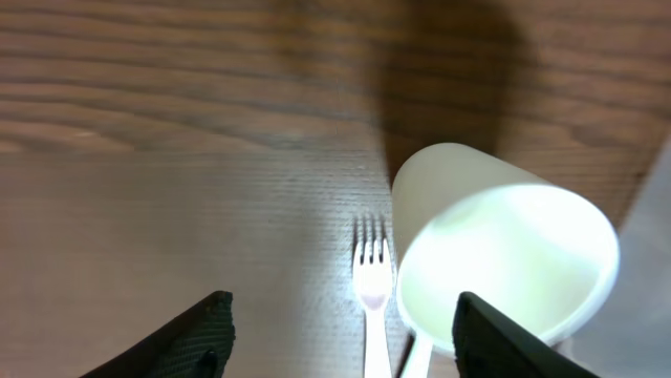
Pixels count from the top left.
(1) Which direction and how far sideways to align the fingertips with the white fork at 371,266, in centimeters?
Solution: About 2.3 cm to the right, I think.
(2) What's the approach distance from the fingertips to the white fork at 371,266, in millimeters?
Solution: Around 106 mm forward.
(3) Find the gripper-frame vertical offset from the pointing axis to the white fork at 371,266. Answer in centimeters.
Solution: The gripper should go 6.9 cm down.
